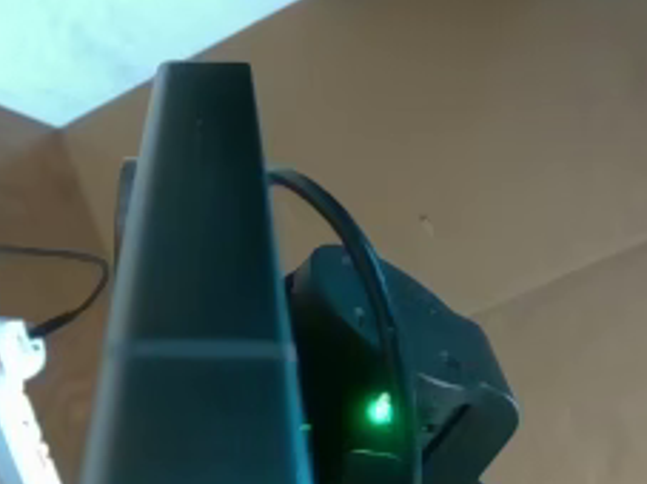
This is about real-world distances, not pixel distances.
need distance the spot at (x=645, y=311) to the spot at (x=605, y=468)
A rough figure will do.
17 centimeters
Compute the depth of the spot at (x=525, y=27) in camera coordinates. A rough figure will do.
105 centimeters
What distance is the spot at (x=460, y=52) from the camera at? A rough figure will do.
106 centimeters
